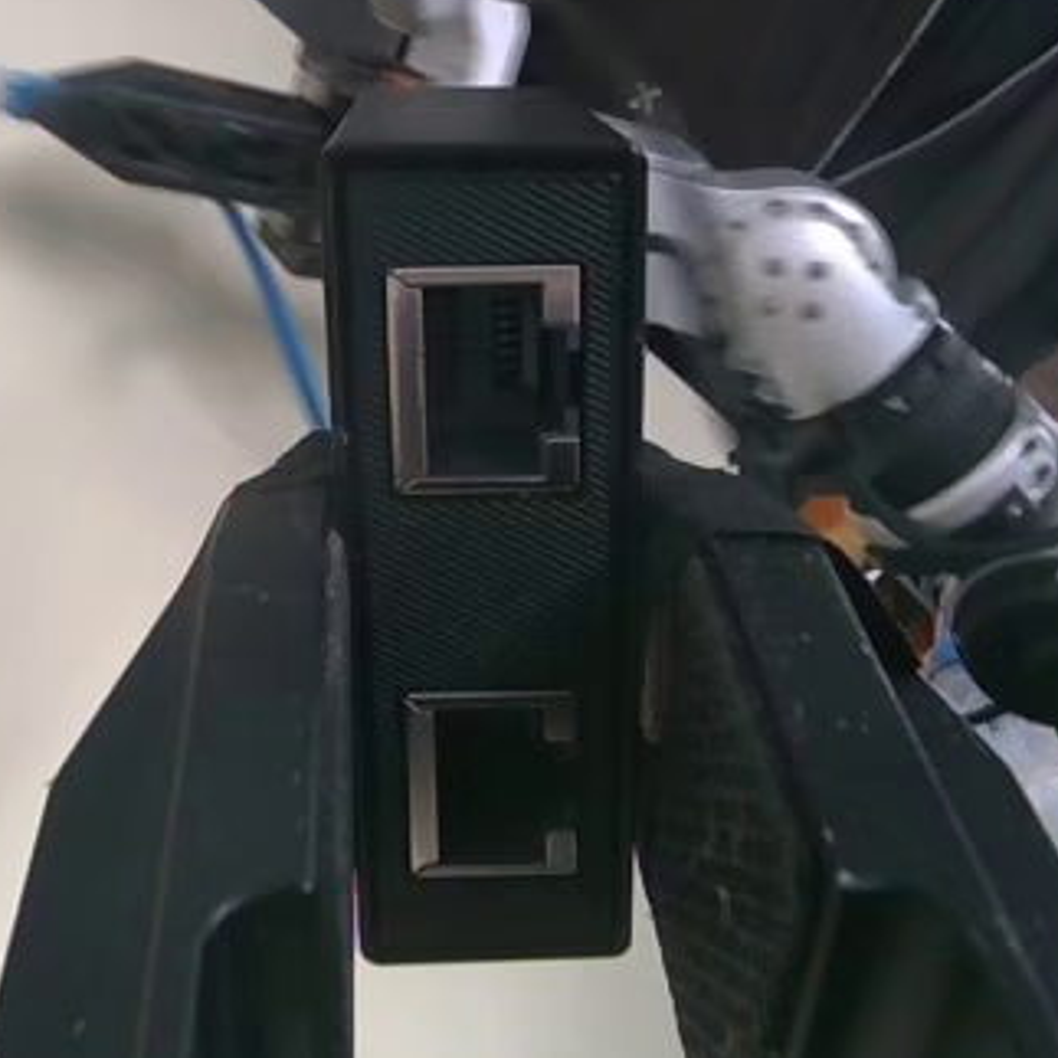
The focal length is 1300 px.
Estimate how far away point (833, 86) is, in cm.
72.7
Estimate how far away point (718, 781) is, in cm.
6.8
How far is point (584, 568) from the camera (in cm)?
8.4
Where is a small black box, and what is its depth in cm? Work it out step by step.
Location: (479, 207)
Endpoints: (342, 524), (633, 524)
Apparent span = 633 − 342 = 291 px
Real span ≈ 1.9 cm
Depth = focal length × real span / apparent span = 1300 × 1.9 / 291 = 8.5 cm
